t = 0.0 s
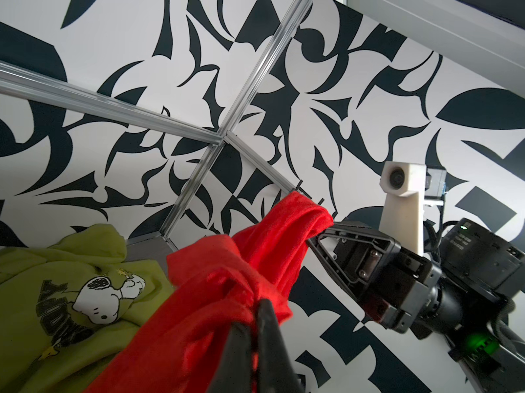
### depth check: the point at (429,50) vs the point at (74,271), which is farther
The point at (429,50).

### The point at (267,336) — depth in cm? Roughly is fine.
7 centimetres.

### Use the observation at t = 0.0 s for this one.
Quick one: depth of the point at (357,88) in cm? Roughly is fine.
63 centimetres.

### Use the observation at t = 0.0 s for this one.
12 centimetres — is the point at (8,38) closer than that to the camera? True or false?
False.

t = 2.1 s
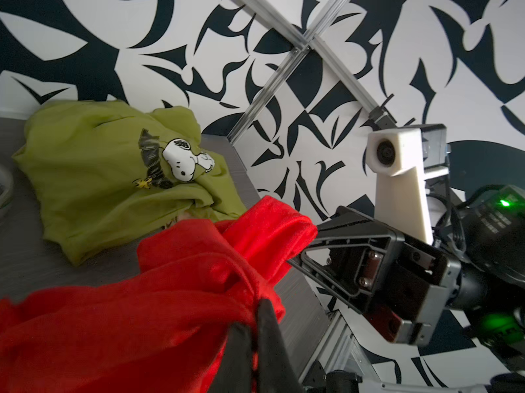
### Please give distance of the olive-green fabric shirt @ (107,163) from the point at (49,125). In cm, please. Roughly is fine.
11 centimetres.

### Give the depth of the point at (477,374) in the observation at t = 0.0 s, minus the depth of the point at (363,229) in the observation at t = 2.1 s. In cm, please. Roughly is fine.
8 centimetres.

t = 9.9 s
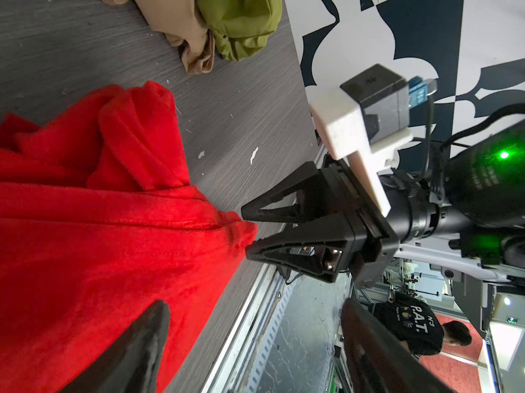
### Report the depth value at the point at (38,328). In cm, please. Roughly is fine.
11 centimetres.

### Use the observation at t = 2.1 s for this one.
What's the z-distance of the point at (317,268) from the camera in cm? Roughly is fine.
17 centimetres.

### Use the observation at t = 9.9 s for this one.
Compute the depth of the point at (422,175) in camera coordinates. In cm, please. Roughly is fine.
18 centimetres.

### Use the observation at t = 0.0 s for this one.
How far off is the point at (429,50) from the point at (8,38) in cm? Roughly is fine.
84 centimetres.

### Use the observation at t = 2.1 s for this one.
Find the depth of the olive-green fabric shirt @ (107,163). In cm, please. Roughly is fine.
39 centimetres.

